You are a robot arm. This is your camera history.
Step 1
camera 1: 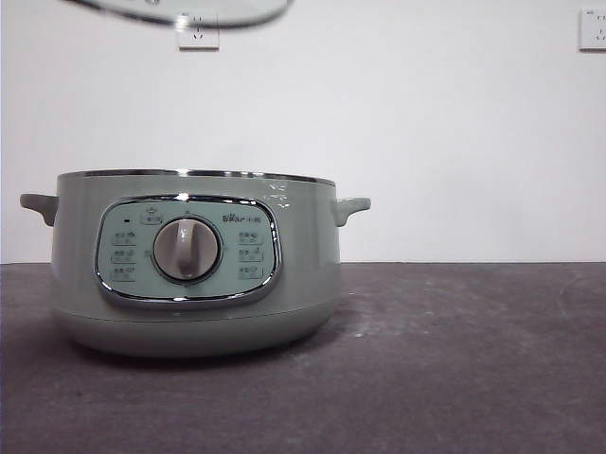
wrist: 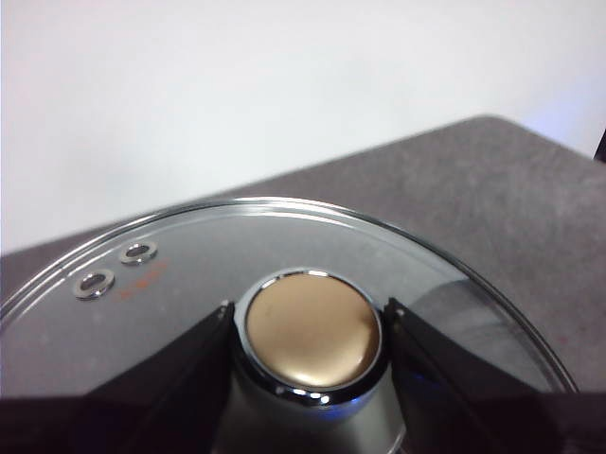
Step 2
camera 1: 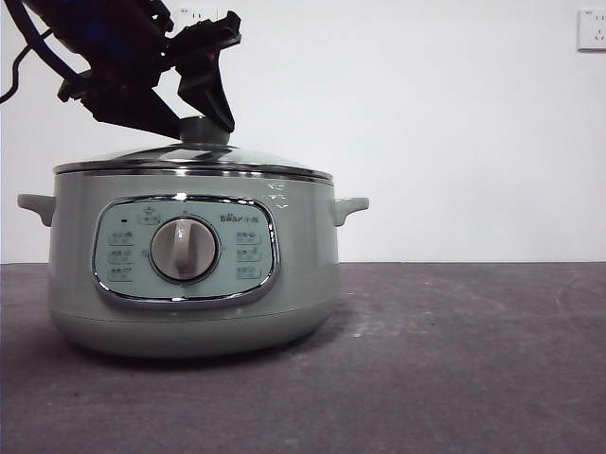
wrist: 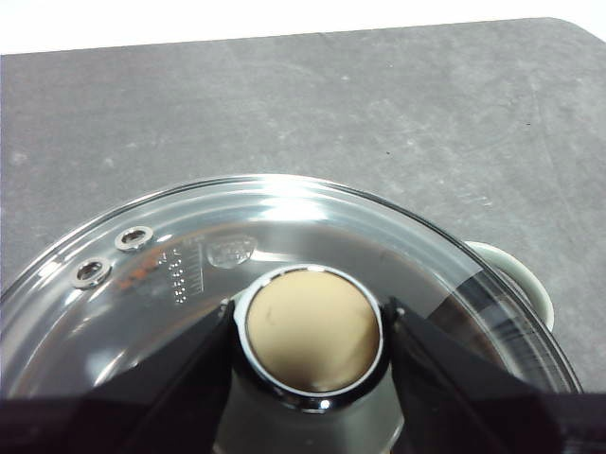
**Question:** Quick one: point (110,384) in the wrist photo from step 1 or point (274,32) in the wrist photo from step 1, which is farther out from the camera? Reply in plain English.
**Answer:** Probably point (274,32) in the wrist photo from step 1.

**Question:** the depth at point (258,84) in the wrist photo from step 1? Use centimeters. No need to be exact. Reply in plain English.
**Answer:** 72 centimeters, roughly.

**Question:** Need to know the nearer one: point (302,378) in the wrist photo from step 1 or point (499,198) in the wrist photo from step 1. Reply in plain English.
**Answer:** Point (302,378) in the wrist photo from step 1 is the nearer one.

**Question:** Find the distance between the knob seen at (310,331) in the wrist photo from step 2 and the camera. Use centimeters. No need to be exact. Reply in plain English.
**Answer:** 12 centimeters.

